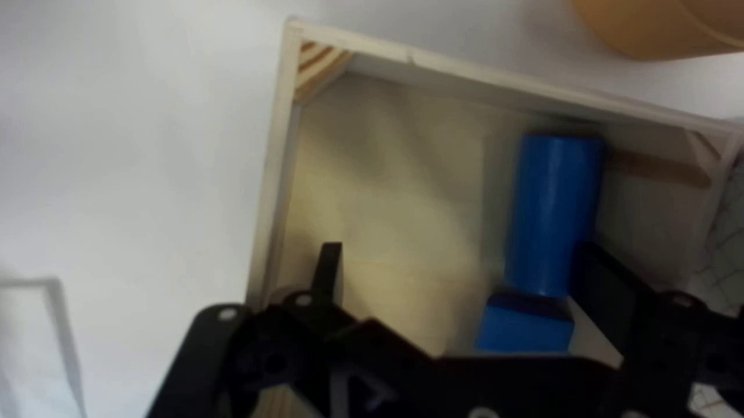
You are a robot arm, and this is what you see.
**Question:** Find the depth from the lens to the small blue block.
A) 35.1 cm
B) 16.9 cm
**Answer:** B

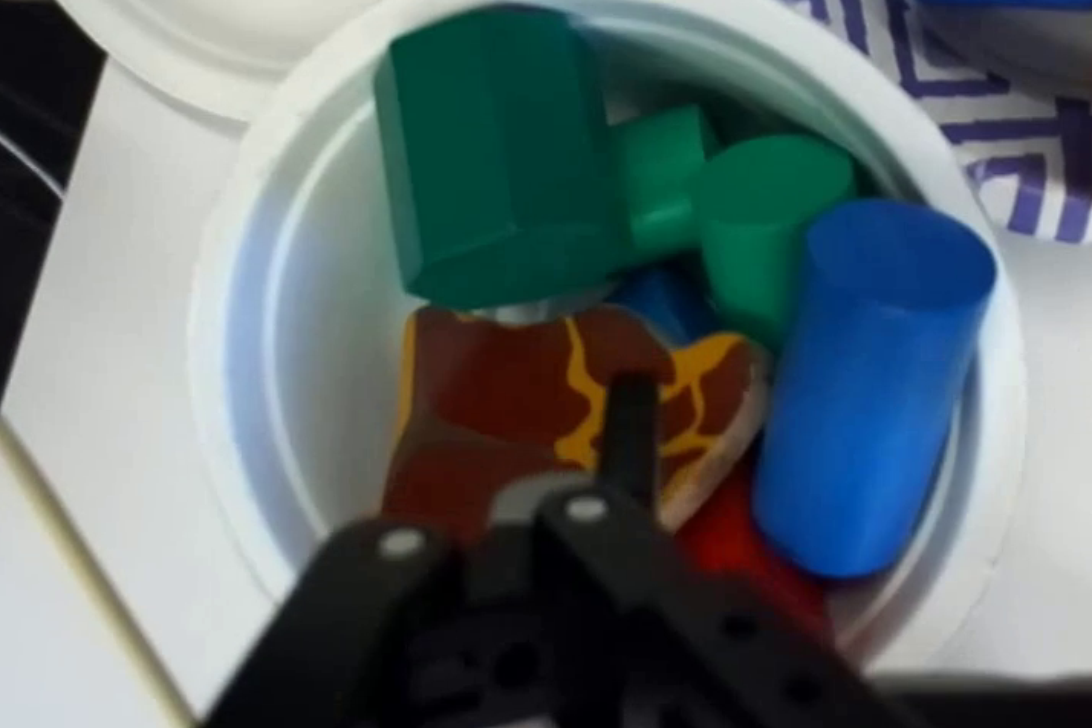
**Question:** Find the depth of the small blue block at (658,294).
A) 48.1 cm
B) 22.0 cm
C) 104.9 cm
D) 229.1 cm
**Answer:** B

